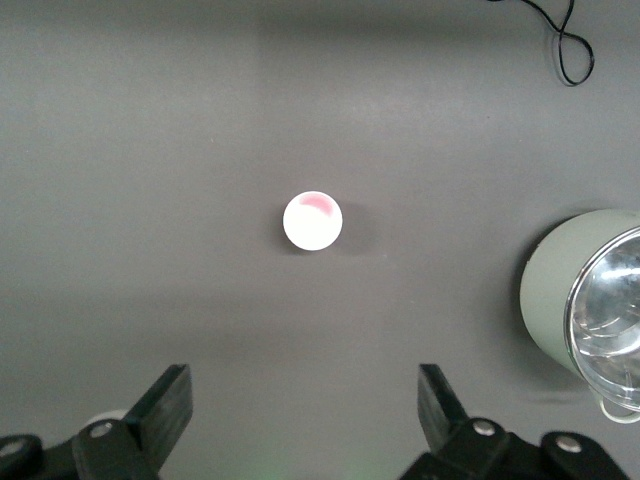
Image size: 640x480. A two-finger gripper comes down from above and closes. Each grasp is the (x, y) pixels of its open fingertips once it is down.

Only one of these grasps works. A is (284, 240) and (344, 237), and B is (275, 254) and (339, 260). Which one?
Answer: A

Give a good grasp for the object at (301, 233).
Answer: [[282, 213], [343, 222]]

